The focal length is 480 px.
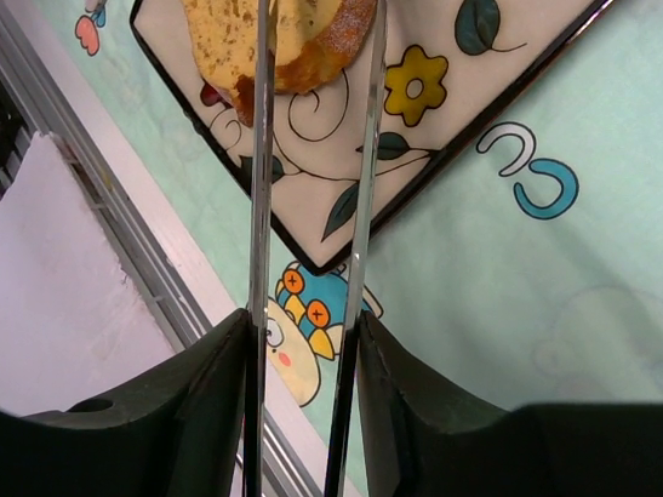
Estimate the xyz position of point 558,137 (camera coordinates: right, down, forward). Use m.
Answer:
(0.094, -0.046, 0.199)

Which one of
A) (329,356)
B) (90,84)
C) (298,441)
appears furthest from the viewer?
(90,84)

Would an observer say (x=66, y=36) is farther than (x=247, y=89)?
Yes

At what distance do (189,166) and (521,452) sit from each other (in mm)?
310

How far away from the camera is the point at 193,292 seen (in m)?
0.333

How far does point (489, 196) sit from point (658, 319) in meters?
0.083

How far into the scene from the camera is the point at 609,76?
0.614ft

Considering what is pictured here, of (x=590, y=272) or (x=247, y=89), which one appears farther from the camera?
(x=247, y=89)

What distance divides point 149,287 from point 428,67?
0.258 metres

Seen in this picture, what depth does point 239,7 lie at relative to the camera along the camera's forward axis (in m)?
0.237

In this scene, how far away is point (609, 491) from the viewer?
0.099ft

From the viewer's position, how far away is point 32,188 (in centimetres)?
42.3

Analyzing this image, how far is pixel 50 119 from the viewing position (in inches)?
15.78

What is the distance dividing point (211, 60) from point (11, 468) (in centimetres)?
24.3

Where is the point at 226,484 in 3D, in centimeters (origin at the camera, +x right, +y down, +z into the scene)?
(-2.4, 5.4, 10.6)

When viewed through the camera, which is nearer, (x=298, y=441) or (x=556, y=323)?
(x=556, y=323)

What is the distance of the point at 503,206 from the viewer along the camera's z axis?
0.700 feet

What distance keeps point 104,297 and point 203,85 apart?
203 millimetres

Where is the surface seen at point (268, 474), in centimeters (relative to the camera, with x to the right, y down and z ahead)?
(-4.3, 15.5, 31.7)

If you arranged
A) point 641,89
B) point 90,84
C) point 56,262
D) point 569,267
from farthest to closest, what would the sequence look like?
point 56,262, point 90,84, point 569,267, point 641,89

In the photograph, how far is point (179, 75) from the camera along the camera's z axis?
0.288 metres

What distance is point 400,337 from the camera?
249 millimetres

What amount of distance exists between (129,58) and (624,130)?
30.8cm
